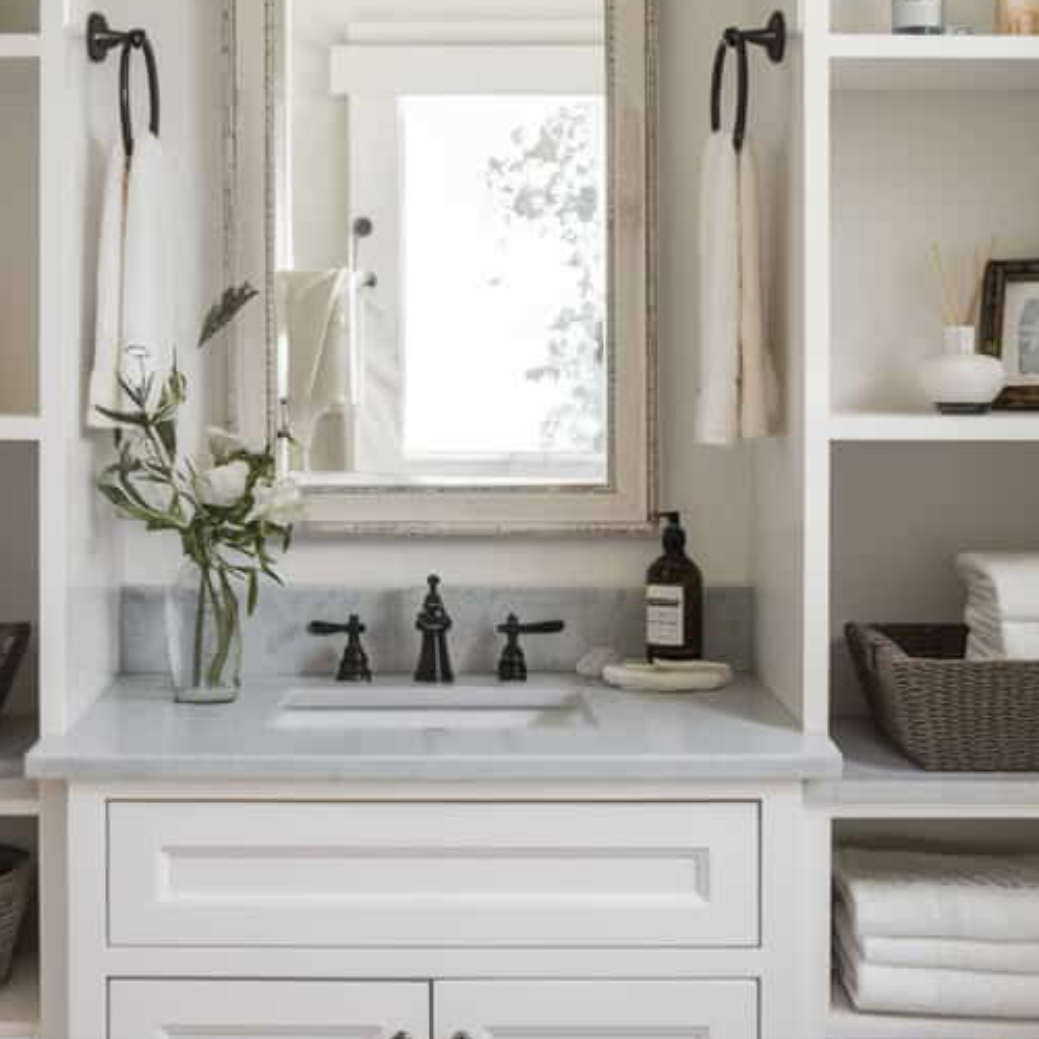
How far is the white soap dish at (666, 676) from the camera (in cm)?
237.7
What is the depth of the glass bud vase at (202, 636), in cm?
235.4
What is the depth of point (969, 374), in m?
2.271
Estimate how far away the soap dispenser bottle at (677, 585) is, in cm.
242.4
